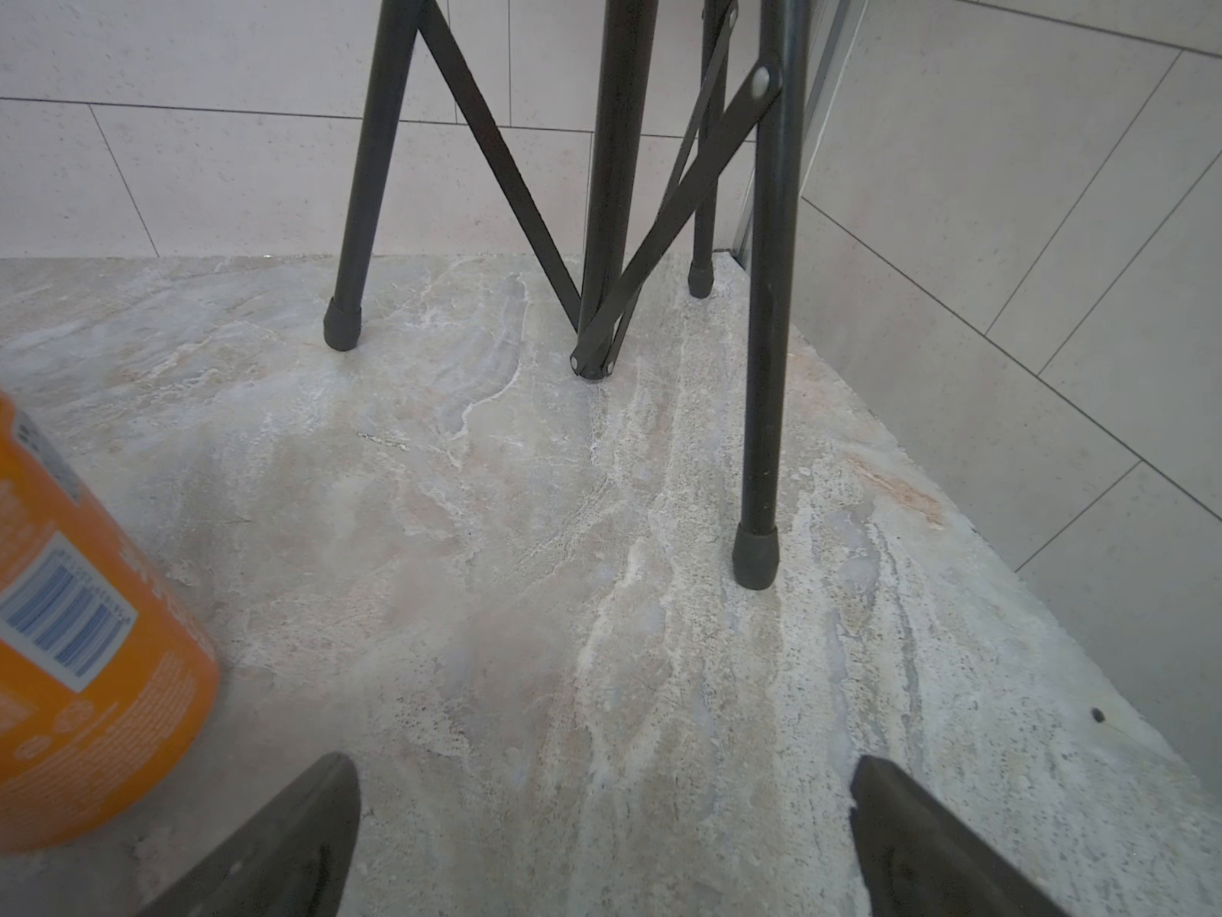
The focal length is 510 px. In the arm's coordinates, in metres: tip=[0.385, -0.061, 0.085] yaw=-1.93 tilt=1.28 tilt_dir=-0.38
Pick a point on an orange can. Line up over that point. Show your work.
Orange can: at (28, 636)
Spot straight below the gripper: (583, 881)
Error right in the picture ≈ -0.118 m
Error up in the picture ≈ 0.021 m
Picture right, in the arm's axes = (cos(yaw), sin(yaw)) = (cos(-1.93), sin(-1.93)) = (-0.352, -0.936)
Picture up, in the arm's axes = (-sin(yaw), cos(yaw)) = (0.936, -0.352)
Move = error right × picture right + error up × picture up = -0.118 × (-0.352, -0.936) + 0.021 × (0.936, -0.352) = (0.061, 0.103) m
Target = tip + move = (0.385, -0.061) + (0.061, 0.103) = (0.446, 0.042) m
Length of the move = √(0.061² + 0.103²) = 0.120 m
Already lined up (within 0.02 m)? 0.120 ≥ 0.02, so no
